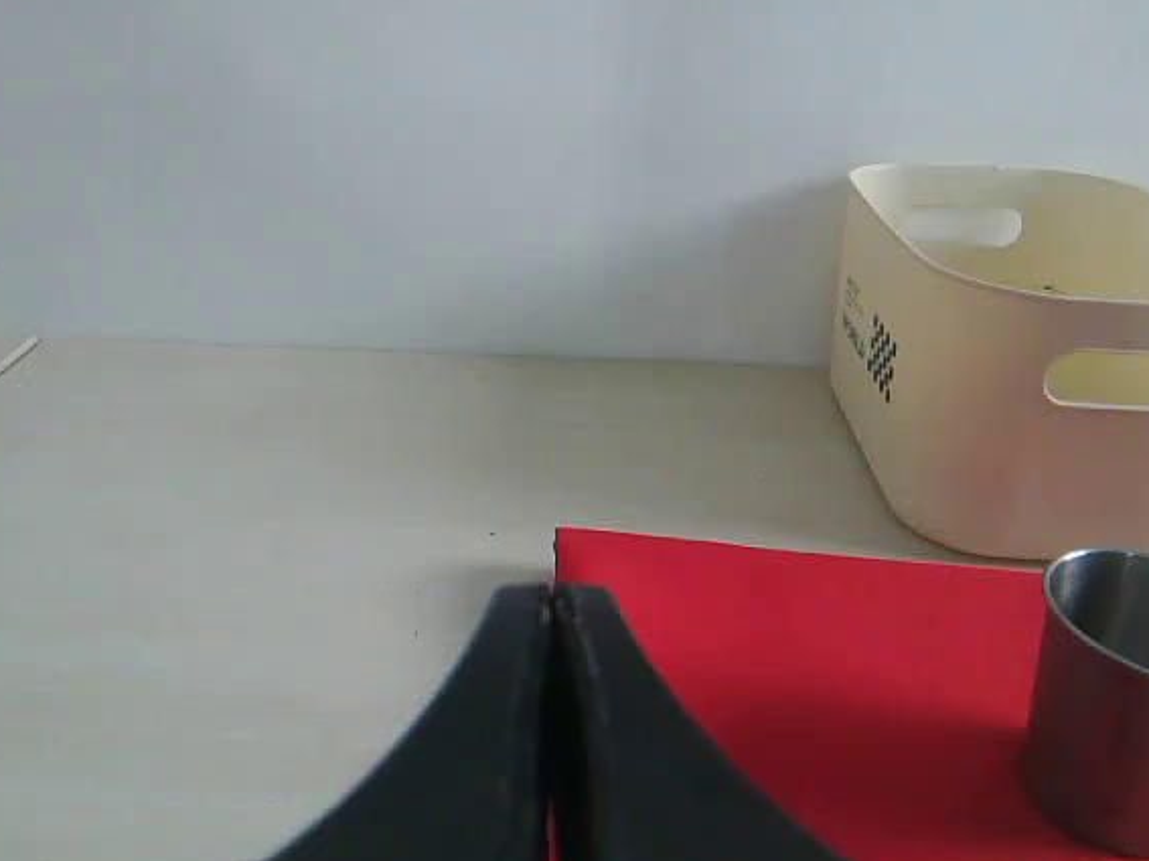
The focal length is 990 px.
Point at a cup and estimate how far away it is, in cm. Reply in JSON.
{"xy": [1121, 697], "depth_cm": 31.0}
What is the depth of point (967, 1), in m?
0.596
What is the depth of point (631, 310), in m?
0.686
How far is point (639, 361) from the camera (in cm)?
69.9
